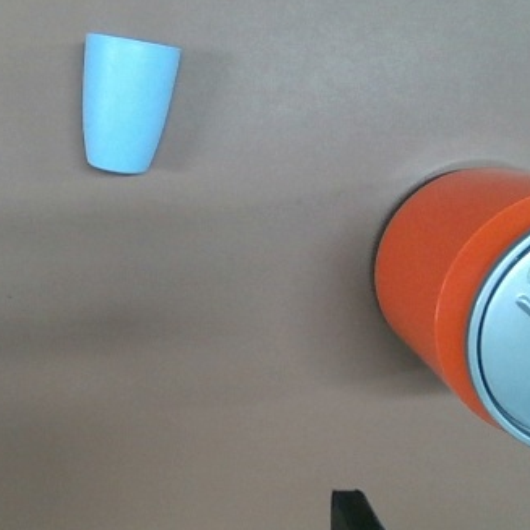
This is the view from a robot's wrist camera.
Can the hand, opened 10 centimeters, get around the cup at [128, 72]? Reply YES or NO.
YES.
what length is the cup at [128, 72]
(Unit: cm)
around 11.2 centimeters
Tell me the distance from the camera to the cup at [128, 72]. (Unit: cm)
Approximately 49.9 centimeters.
